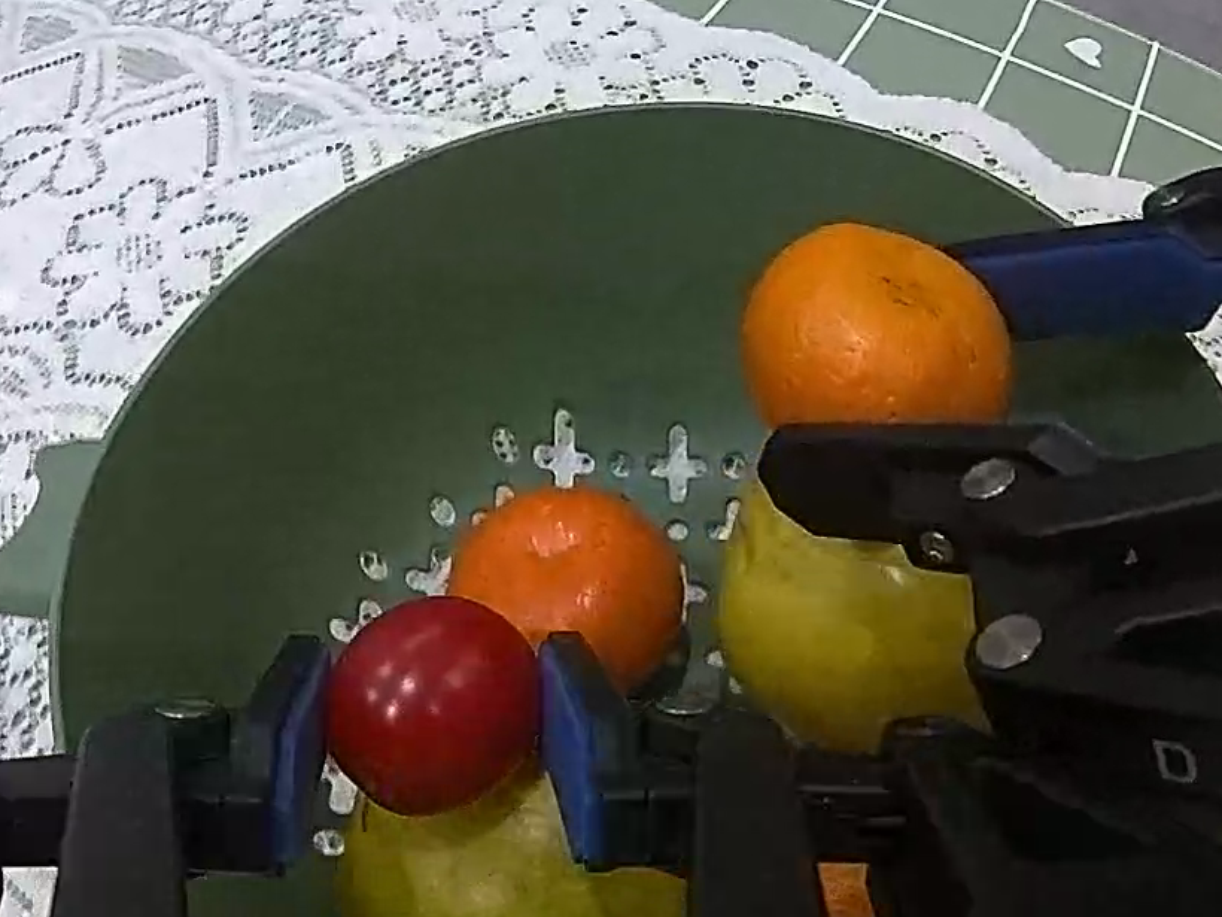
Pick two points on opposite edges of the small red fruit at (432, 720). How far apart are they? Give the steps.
Real span ~ 2.9 cm
Edge pixels: (432, 597), (432, 814)
Apparent span = 814 - 597 = 217 px
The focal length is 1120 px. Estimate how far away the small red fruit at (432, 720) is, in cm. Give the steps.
Distance = focal length * real span / apparent span = 1120 * 2.9 / 217 = 15.0 cm
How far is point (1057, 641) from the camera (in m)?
0.09
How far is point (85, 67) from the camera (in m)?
0.41
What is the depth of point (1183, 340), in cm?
16.4
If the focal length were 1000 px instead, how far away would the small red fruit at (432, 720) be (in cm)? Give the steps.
Distance = focal length * real span / apparent span = 1000 * 2.9 / 217 = 13.4 cm
